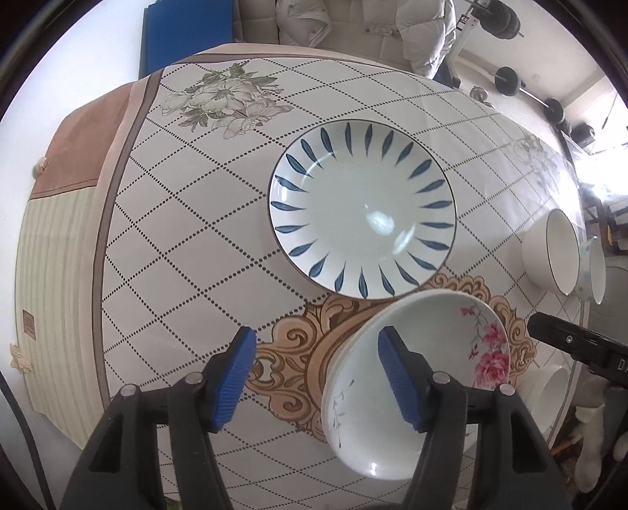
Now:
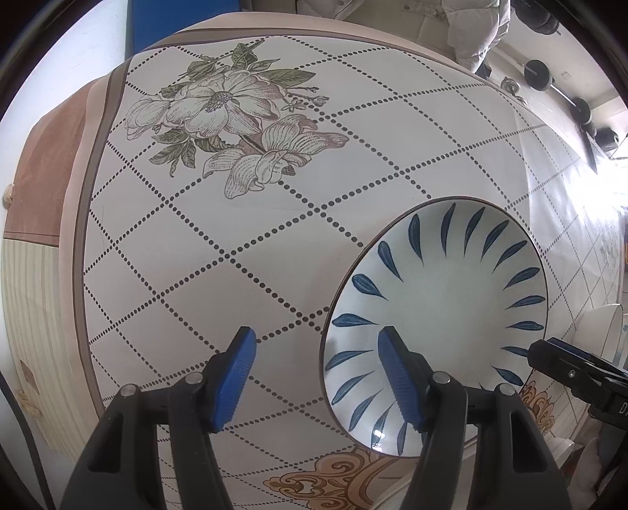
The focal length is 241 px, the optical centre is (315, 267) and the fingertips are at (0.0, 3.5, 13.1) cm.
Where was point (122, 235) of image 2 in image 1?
[154, 166]
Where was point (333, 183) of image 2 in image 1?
[282, 128]
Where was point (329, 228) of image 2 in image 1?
[280, 148]
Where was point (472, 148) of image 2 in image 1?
[376, 106]
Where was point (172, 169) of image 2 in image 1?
[193, 128]
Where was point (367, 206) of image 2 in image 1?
[301, 137]
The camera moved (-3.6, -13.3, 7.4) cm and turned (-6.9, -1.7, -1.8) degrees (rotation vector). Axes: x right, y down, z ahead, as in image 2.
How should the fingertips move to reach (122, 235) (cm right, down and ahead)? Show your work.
Same point in image 1: (154, 166)
Lens distortion: too large to triangulate
Depth ≈ 14.3 cm
Right of the camera ≈ -15.2 cm
Down from the camera ≈ -2.5 cm
Offset = (right, down, depth) - fingertips = (-15.2, -2.5, 14.3) - (0.0, 3.5, 13.1) = (-15.2, -6.0, 1.2) cm
Would the fingertips close on that exact spot? no
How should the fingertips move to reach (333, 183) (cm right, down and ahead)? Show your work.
Same point in image 1: (282, 128)
Lens distortion: too large to triangulate
Depth ≈ 14.5 cm
Right of the camera ≈ 1.1 cm
Down from the camera ≈ -5.3 cm
Offset = (right, down, depth) - fingertips = (1.1, -5.3, 14.5) - (0.0, 3.5, 13.1) = (1.1, -8.8, 1.4) cm
Would the fingertips close on that exact spot? no
